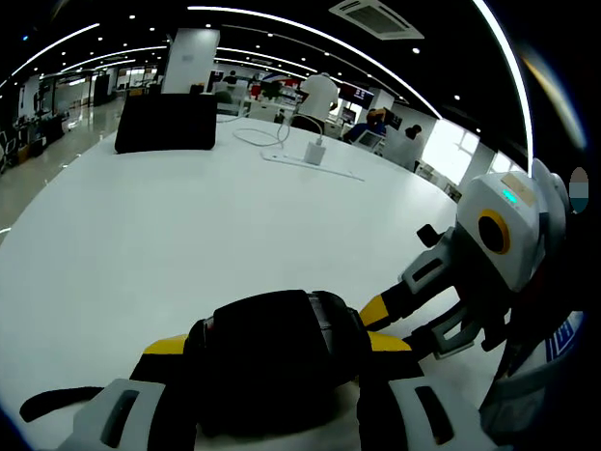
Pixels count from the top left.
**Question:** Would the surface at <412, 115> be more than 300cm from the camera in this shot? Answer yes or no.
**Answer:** Yes.

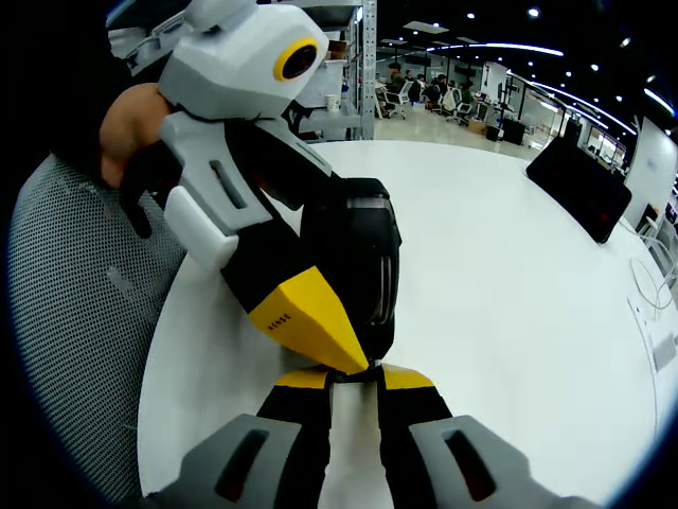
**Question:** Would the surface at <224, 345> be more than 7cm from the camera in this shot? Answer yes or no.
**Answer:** Yes.

